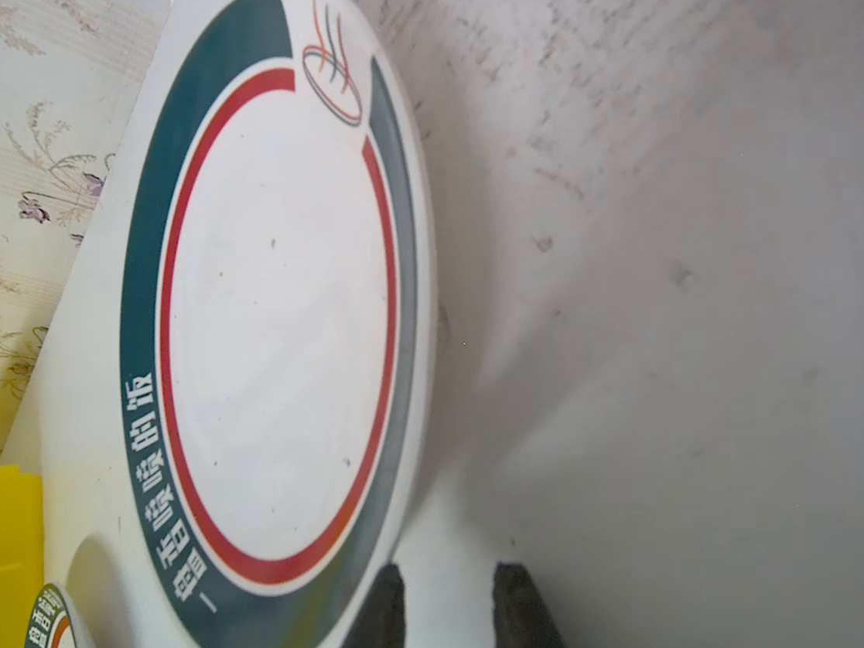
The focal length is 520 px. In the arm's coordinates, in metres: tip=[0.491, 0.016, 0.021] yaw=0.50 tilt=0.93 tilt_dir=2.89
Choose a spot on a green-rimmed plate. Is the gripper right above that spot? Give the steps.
Green-rimmed plate: pixel (278, 332)
Going straight down, the gripper lands at: (481, 571)
Gap right in the picture: about -0.071 m
Gap up in the picture: about 0.047 m
Picture right, in the arm's axes = (cos(yaw), sin(yaw)) = (cos(0.50), sin(0.50)) = (0.878, 0.479)
Picture up, in the arm's axes = (-sin(yaw), cos(yaw)) = (-0.479, 0.878)
Move = gap right * picture right + gap up * picture up = -0.071 * (0.878, 0.479) + 0.047 * (-0.479, 0.878) = (-0.085, 0.007) m
Goal = tip + move = (0.491, 0.016) + (-0.085, 0.007) = (0.406, 0.023) m
Length of the move = sqrt((-0.085)^2 + 0.007^2) = 0.085 m
Lined up (within 0.02 m)? 0.085 >= 0.02, so no
